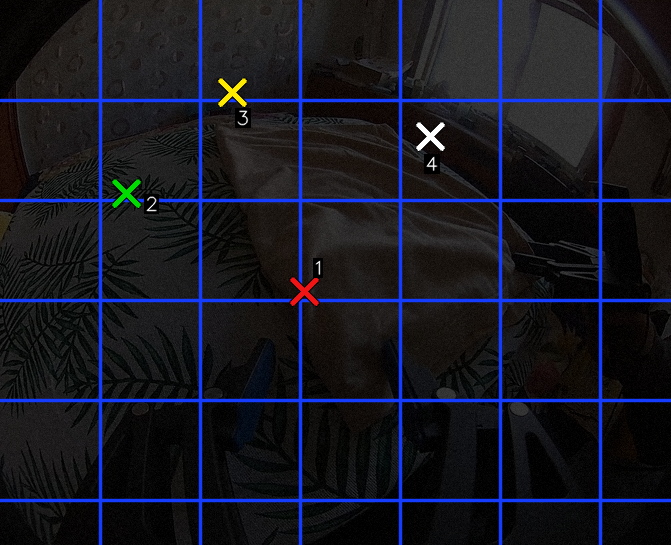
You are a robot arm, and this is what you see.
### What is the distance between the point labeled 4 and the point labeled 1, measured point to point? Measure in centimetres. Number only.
145.2

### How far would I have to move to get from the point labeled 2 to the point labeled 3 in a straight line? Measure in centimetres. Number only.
189.9

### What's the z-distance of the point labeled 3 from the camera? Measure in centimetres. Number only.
144.4

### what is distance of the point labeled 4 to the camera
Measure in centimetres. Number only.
118.7

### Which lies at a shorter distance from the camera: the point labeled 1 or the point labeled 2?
point labeled 1

